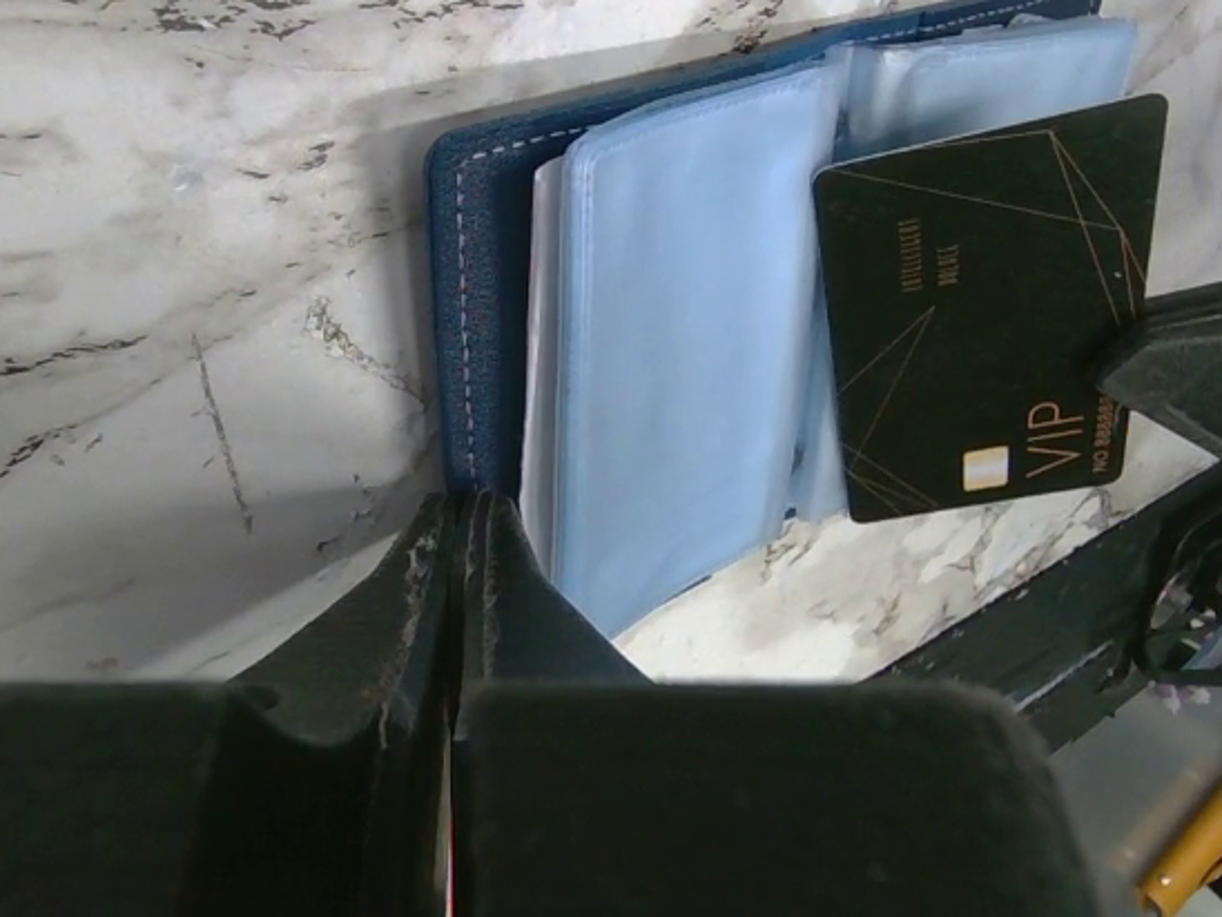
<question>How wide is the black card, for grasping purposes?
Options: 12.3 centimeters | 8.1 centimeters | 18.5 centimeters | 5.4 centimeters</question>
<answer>5.4 centimeters</answer>
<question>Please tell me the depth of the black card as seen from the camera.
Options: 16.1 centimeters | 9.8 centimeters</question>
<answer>16.1 centimeters</answer>
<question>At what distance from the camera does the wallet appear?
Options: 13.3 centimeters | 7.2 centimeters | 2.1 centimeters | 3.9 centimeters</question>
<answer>13.3 centimeters</answer>
